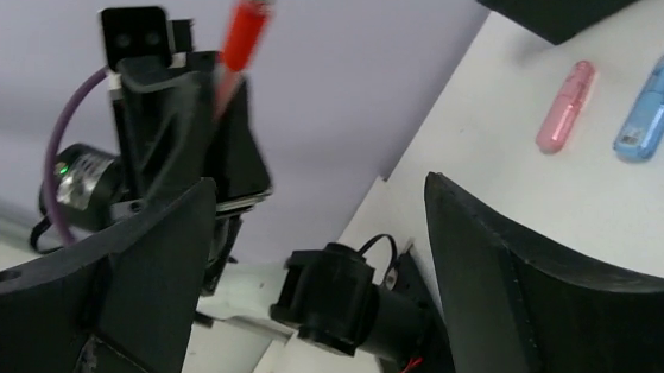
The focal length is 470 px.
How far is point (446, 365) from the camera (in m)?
0.394
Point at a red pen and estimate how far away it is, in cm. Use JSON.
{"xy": [253, 11], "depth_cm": 13.2}
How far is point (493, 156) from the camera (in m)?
0.487
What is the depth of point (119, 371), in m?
0.081
